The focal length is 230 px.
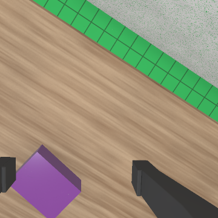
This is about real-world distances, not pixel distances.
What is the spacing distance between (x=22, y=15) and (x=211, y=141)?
0.595ft

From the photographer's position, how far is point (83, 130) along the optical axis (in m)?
0.185

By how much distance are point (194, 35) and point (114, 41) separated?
0.280 metres

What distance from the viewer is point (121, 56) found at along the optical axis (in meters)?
0.781

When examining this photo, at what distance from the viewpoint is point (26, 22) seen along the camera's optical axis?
0.171 meters

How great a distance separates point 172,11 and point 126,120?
0.412 m

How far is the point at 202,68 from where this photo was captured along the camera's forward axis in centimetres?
73.2

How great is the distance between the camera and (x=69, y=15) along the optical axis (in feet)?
2.450

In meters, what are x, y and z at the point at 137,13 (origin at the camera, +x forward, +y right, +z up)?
(0.627, 0.074, 0.255)

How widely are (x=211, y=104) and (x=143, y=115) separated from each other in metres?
0.723

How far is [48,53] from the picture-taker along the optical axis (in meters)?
0.176

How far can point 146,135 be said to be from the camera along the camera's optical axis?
19.2 cm

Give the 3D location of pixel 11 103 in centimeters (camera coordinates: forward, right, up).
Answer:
(17.6, -7.7, 0.5)

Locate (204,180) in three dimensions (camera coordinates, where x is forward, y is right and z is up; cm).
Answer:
(20.2, 8.0, -6.0)

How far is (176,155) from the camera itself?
19.7 cm

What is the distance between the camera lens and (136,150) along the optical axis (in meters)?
0.192
